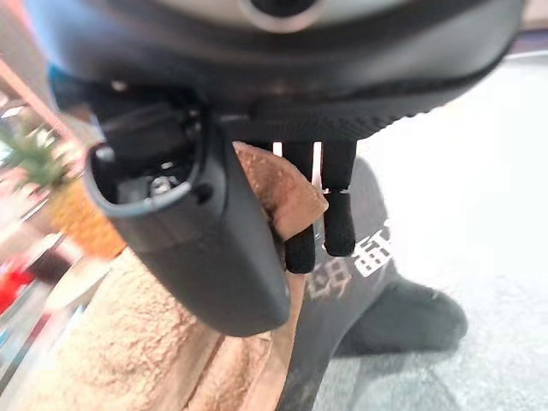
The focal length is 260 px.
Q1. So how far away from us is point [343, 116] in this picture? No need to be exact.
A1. Approximately 0.06 m.

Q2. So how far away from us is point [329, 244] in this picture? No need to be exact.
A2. Approximately 0.13 m.

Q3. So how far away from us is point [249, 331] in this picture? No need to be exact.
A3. Approximately 0.10 m.

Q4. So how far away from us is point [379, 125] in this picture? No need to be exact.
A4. Approximately 0.06 m.

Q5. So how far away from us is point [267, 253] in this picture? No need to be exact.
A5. Approximately 0.08 m.

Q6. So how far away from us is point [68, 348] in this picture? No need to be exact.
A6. Approximately 0.11 m.

